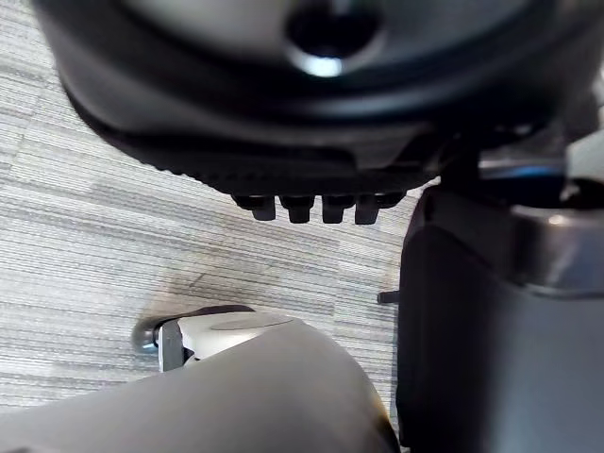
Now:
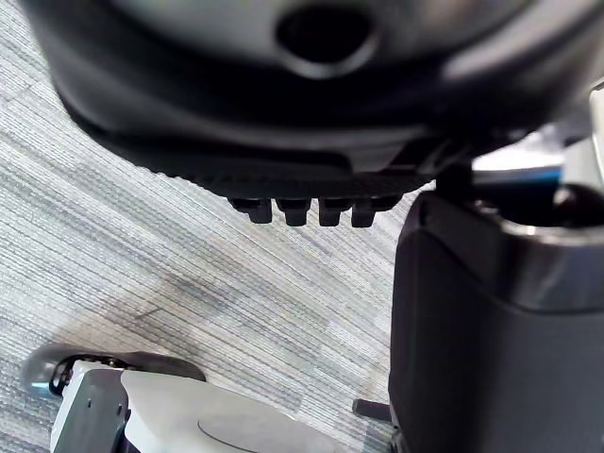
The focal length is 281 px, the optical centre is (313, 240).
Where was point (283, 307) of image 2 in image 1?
[297, 242]
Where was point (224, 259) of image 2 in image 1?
[235, 220]
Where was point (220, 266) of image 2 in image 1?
[234, 227]
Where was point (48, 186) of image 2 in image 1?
[81, 212]
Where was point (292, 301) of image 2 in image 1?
[302, 235]
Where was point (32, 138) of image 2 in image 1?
[49, 178]
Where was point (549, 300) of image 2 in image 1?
moved
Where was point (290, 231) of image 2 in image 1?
hidden
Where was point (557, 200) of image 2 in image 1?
moved
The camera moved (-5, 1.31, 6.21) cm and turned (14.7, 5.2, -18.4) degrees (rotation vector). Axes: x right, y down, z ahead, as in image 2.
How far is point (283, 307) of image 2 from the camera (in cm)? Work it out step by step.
Match in image 1: (297, 242)
Lens distortion: small
Corrected for the turn = (297, 242) rotated by (-14.7, -5.2, 18.4) degrees = (259, 305)
Shift in x = 259 - 283 = -24 px
Pixels from centre = 259 - 313 = -54 px
Depth = (focal length × move right - pixels from centre × move ahead) / shift = (281 × (-5) - (-54) × 6.21) / (-24) = (-1405 - (-335.34)) / (-24) = -1069.66 / (-24) = 44.6 cm
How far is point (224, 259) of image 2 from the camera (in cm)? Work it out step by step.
Match in image 1: (235, 220)
Lens distortion: small
Corrected for the turn = (235, 220) rotated by (-14.7, -5.2, 18.4) degrees = (206, 263)
Shift in x = 206 - 224 = -18 px
Pixels from centre = 206 - 313 = -107 px
Depth = (focal length × move right - pixels from centre × move ahead) / shift = (281 × (-5) - (-107) × 6.21) / (-18) = (-1405 - (-664.47)) / (-18) = -740.53 / (-18) = 41.1 cm
